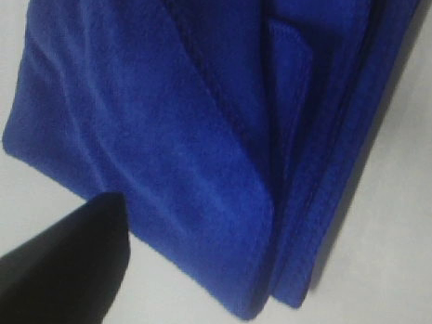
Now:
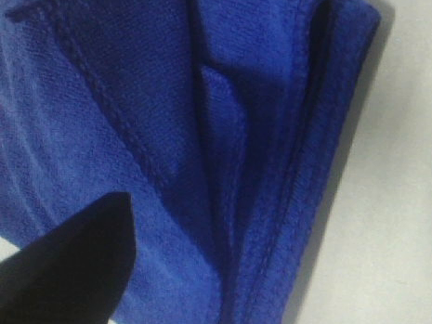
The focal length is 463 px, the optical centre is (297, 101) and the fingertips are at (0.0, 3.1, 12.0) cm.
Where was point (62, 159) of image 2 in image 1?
[130, 102]
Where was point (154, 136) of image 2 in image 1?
[229, 77]
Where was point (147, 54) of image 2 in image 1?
[226, 5]
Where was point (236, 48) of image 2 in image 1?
[301, 5]
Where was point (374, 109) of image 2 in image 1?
[417, 62]
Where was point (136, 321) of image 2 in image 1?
[185, 253]
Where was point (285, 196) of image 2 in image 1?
[333, 137]
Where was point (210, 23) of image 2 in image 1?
out of view
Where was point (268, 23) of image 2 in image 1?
out of view
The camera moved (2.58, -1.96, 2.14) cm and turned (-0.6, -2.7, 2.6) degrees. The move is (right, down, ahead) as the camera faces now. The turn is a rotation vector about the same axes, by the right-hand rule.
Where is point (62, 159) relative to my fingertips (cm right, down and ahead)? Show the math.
Match in image 1: (130, 102)
Lens distortion: small
Corrected for the turn = (130, 102) rotated by (0.6, 2.7, -2.6) degrees = (154, 104)
Shift in x = 154 - 62 = 92 px
Pixels from centre = 154 - 297 = -143 px
Depth = (focal length * move right - pixels from centre * move ahead) / shift = (463 * 2.58 - (-143) * 2.14) / 92 = (1194.54 - (-306.02)) / 92 = 1500.56 / 92 = 16.3 cm
Right of the camera = (x - centre x) * depth / focal length = (62 - 297) * 16.3 / 463 = -8.3 cm
Down from the camera = (y - centre y) * depth / focal length = (159 - 101) * 16.3 / 463 = 2.0 cm
Offset = (right, down, depth) - fingertips = (-8.3, 2.0, 16.3) - (0.0, 3.1, 12.0) = (-8.3, -1.1, 4.3) cm
If I closed now, would that point be between the fingertips? no
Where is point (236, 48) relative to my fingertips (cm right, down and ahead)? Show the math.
Match in image 1: (301, 5)
Lens distortion: small
Corrected for the turn = (301, 5) rotated by (0.6, 2.7, -2.6) degrees = (318, -1)
Shift in x = 318 - 236 = 82 px
Pixels from centre = 318 - 297 = 21 px
Depth = (focal length * move right - pixels from centre * move ahead) / shift = (463 * 2.58 - 21 * 2.14) / 82 = (1194.54 - 44.94) / 82 = 1149.6 / 82 = 14.0 cm
Right of the camera = (x - centre x) * depth / focal length = (236 - 297) * 14.0 / 463 = -1.8 cm
Down from the camera = (y - centre y) * depth / focal length = (48 - 101) * 14.0 / 463 = -1.6 cm
Offset = (right, down, depth) - fingertips = (-1.8, -1.6, 14.0) - (0.0, 3.1, 12.0) = (-1.8, -4.7, 2.0) cm
If I closed now, would that point be between the fingertips? no
